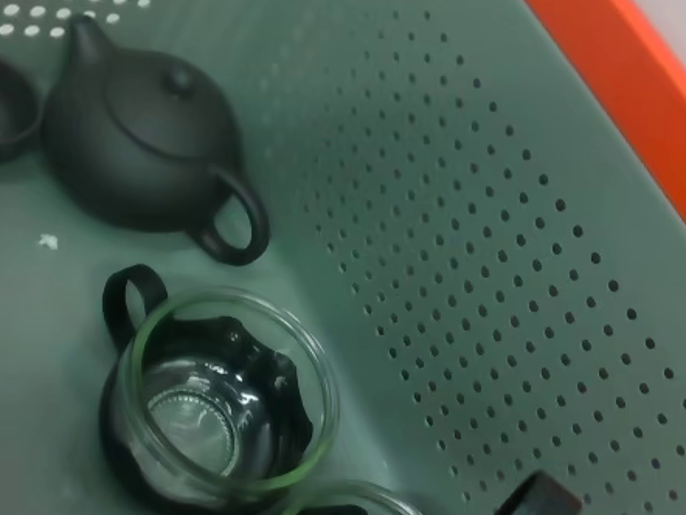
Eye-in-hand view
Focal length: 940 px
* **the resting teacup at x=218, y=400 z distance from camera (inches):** 13.7
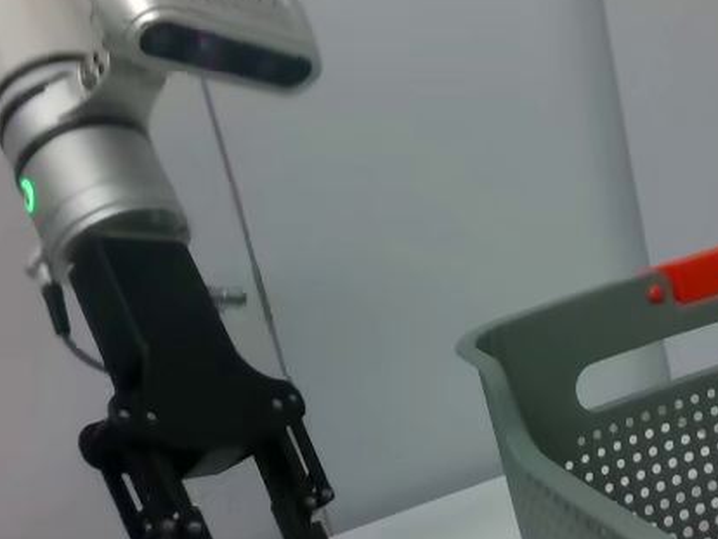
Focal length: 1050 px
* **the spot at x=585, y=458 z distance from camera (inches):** 21.2
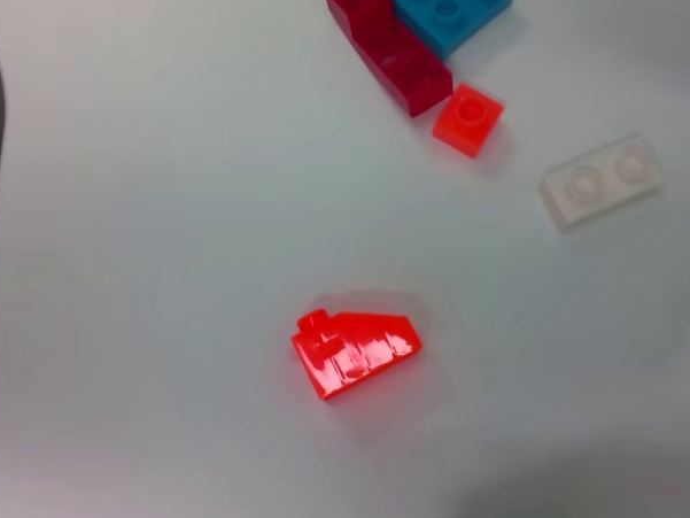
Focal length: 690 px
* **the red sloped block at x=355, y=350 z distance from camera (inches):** 7.6
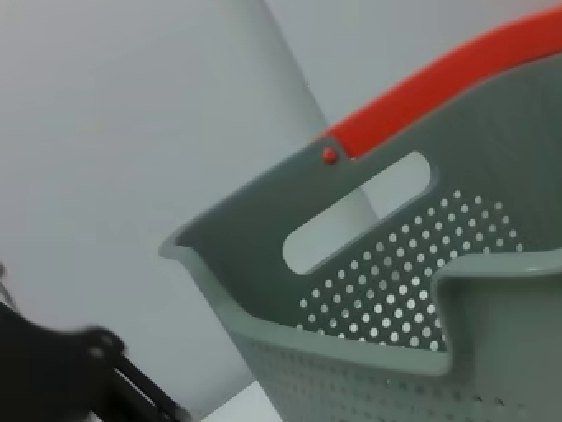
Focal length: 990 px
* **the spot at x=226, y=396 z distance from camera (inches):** 33.8
